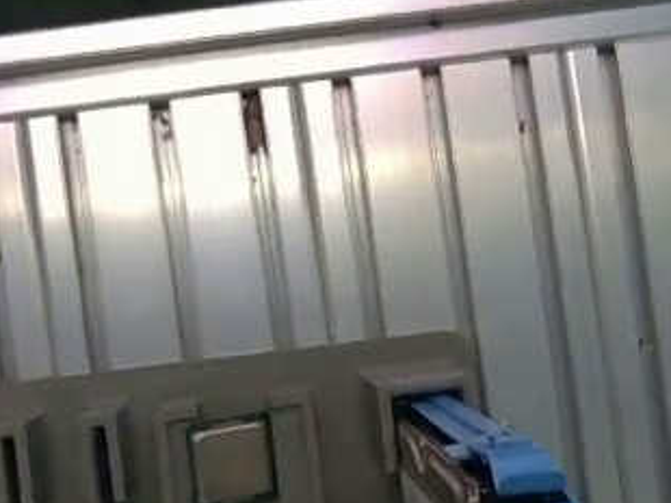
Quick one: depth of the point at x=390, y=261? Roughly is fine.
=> 38 cm
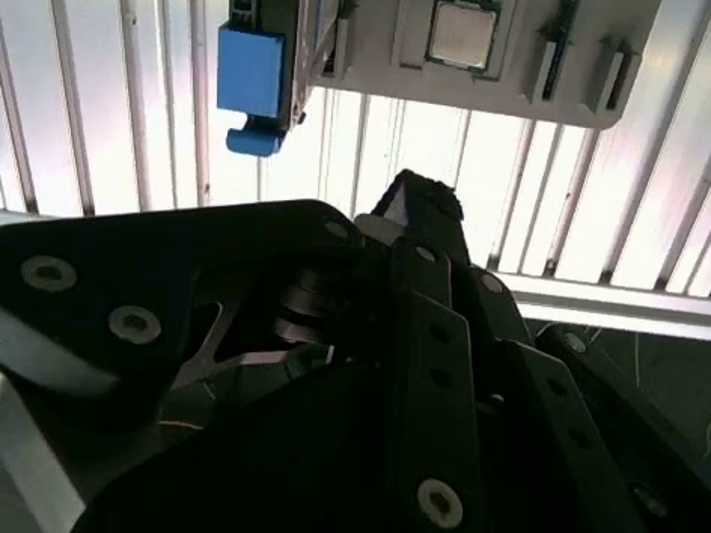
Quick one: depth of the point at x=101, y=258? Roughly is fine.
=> 8 cm
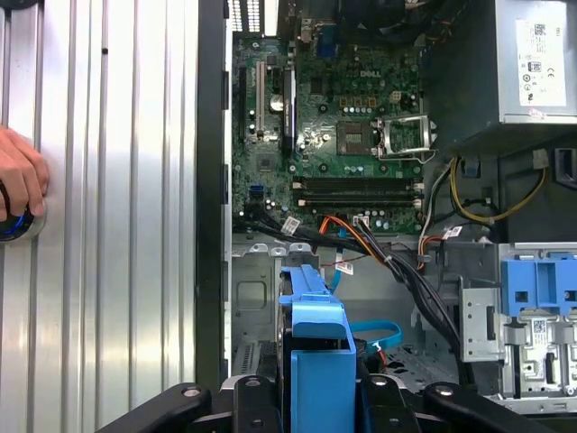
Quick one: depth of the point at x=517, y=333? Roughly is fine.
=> 29 cm
